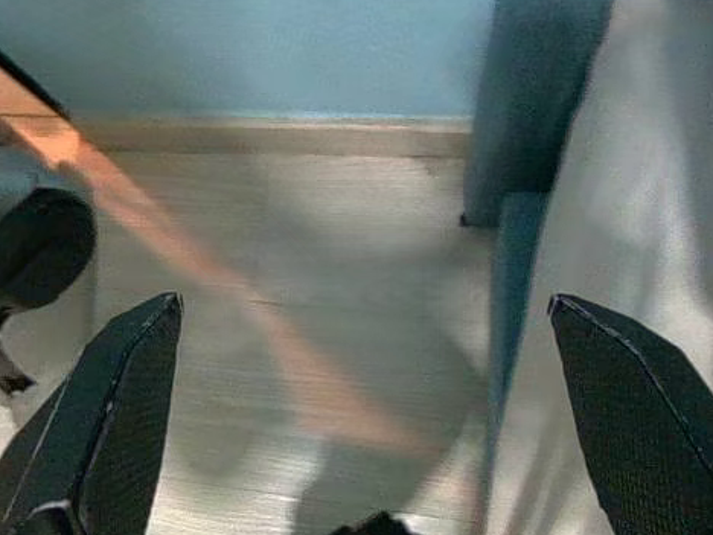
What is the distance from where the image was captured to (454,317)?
2.436ft

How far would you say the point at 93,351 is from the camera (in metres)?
0.085

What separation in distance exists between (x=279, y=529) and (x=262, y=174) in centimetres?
43.2

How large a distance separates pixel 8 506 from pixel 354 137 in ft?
2.232

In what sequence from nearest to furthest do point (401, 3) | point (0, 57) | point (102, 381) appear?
point (102, 381) < point (401, 3) < point (0, 57)

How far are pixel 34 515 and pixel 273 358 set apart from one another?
0.677 m

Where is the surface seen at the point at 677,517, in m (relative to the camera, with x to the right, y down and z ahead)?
(0.039, 0.031, 0.080)

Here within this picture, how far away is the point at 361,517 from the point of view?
26.14 inches

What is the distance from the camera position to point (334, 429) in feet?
2.298

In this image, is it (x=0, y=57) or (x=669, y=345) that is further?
(x=0, y=57)

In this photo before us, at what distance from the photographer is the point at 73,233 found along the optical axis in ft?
1.309

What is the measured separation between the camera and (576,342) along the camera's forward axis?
0.109 m

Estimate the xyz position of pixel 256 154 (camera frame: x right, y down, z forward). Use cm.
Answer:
(-13.7, -15.4, 82.7)

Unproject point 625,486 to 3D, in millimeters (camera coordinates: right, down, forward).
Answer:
(38, 31, 91)

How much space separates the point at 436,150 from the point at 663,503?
2.164 ft

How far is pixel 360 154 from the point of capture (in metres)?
0.757

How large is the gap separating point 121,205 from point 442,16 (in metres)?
0.521

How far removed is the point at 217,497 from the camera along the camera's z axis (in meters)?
0.675

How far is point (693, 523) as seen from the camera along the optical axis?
0.252 ft

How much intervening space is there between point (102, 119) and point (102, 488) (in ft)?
2.589

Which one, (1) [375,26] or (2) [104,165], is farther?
(2) [104,165]

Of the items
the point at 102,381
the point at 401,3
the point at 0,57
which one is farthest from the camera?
the point at 0,57

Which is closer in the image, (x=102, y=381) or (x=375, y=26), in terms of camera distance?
(x=102, y=381)
